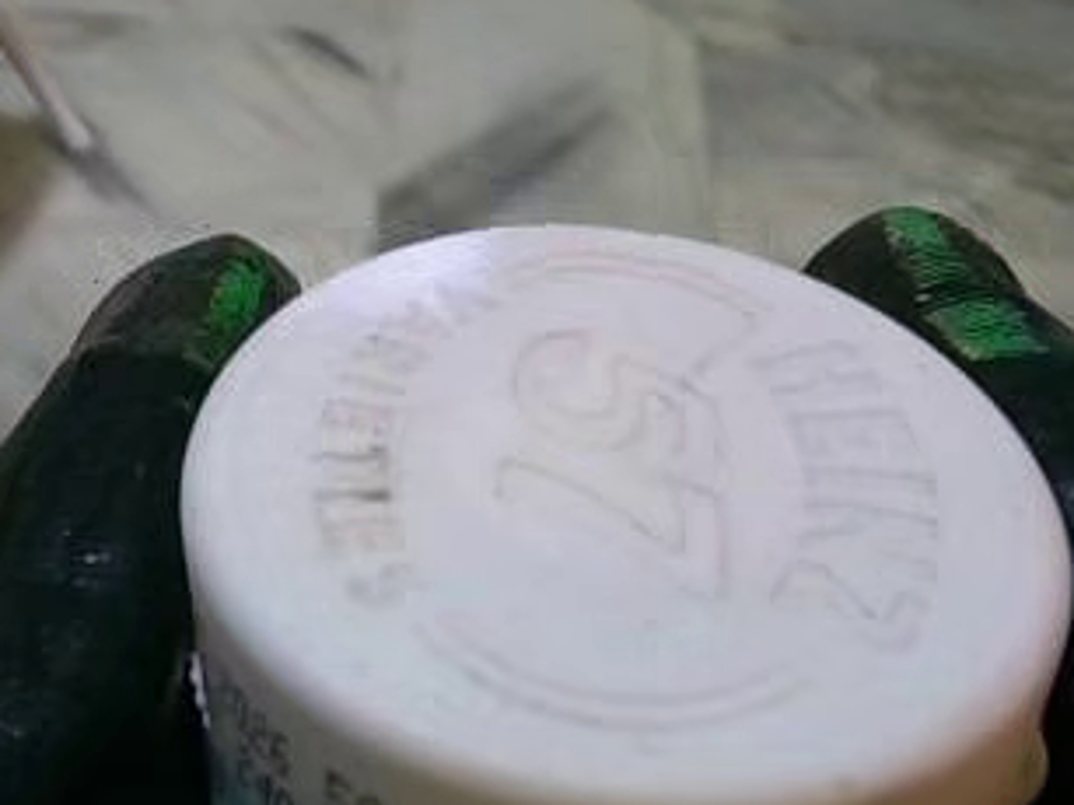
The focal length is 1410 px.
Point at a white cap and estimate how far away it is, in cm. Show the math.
Pixel: (631, 593)
Opposite edges: (201, 647), (1058, 647)
Size in pixels = 1058 - 201 = 857 px
Physical size: about 3.5 cm
Depth = focal length * physical size / size in pixels = 1410 * 3.5 / 857 = 5.8 cm
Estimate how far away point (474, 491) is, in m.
0.061
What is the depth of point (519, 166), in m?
1.297
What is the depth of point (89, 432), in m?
0.065
